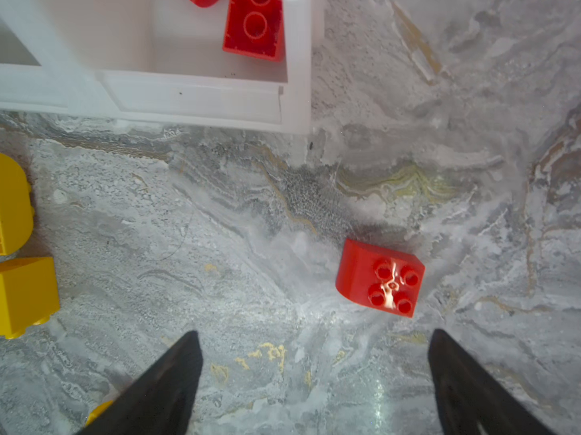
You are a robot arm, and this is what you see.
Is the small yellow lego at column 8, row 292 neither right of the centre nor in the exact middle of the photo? yes
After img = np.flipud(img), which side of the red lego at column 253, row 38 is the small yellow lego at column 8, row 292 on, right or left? left
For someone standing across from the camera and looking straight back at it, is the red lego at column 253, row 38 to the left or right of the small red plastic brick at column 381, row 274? right
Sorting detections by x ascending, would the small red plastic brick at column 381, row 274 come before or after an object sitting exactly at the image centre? after
